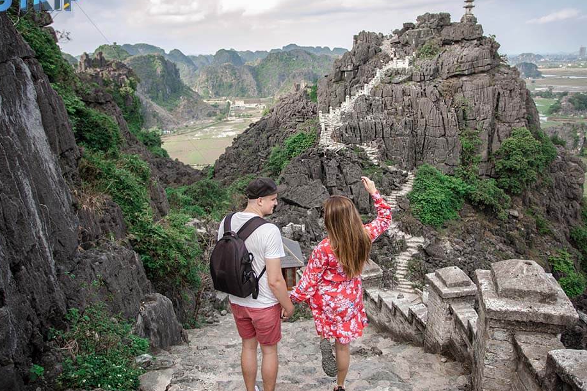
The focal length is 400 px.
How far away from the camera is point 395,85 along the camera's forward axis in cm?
2492

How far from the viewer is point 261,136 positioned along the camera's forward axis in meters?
31.8

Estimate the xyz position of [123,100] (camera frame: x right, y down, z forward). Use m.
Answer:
(-11.78, -6.62, 28.47)

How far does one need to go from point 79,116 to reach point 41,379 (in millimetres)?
7968

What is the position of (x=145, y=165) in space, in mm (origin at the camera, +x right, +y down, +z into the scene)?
(-3753, -769, 10436)

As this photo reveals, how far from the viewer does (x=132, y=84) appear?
3153cm

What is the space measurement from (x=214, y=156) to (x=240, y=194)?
36588 mm

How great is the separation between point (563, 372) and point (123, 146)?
1618 centimetres

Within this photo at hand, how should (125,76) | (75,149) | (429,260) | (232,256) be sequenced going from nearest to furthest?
(232,256) → (75,149) → (429,260) → (125,76)

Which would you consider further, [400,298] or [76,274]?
[400,298]

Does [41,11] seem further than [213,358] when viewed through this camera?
Yes

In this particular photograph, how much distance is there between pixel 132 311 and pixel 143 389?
1.89m

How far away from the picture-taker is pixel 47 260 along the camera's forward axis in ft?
14.7

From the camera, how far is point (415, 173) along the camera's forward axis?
22973 millimetres

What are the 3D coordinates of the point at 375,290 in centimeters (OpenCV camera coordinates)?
(170, 196, 833)

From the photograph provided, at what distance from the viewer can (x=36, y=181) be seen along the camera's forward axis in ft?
15.6

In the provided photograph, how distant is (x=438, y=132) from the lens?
76.8ft

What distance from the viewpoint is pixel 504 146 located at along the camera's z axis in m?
23.0

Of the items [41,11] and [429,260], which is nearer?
[41,11]

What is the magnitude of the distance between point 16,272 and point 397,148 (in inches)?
863

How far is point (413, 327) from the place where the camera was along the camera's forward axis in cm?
588

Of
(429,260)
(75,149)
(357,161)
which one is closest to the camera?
(75,149)

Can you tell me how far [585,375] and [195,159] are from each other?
57.4m
